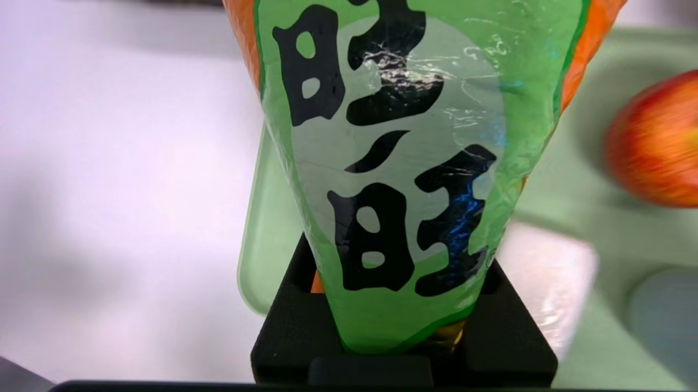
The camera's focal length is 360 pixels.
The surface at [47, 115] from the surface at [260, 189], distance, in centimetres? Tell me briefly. 30.7 cm or so.
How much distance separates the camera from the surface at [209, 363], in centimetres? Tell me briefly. Roughly 34.4 cm.
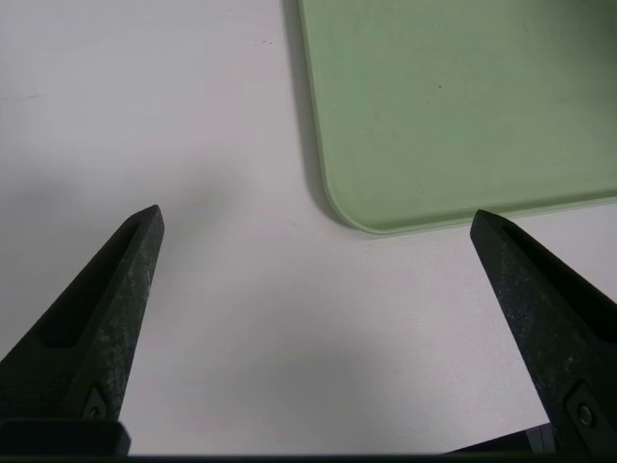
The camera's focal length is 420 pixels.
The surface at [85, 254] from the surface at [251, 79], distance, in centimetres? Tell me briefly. 13.1 cm or so.
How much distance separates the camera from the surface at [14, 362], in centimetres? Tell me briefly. Roughly 6.7 cm.
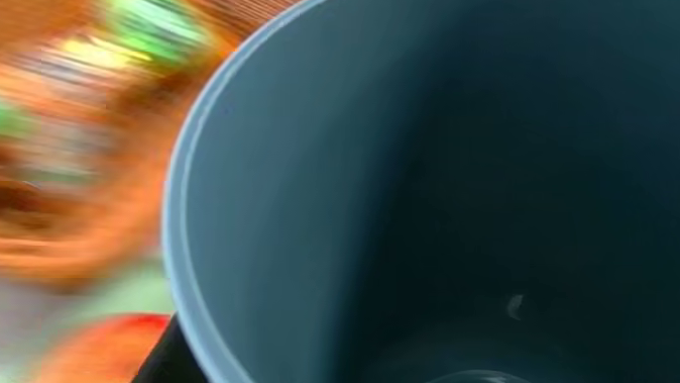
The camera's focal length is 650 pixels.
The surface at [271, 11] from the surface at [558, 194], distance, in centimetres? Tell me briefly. 40.4 cm or so.
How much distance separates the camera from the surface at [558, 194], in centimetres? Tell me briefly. Roughly 13.1 cm.
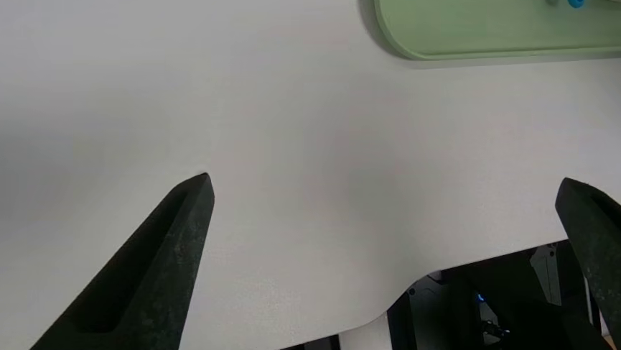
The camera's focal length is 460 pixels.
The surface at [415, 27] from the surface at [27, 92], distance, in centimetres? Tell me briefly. 22.7 cm or so.
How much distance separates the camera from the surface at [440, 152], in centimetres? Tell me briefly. Roughly 31.3 cm.
